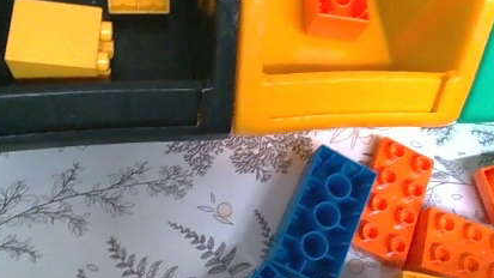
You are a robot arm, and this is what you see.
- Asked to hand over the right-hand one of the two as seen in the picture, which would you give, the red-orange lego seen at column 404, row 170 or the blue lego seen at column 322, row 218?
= the red-orange lego
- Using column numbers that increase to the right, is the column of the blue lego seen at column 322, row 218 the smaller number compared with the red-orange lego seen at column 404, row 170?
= yes
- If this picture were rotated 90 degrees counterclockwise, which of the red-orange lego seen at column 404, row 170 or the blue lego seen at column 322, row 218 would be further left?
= the red-orange lego
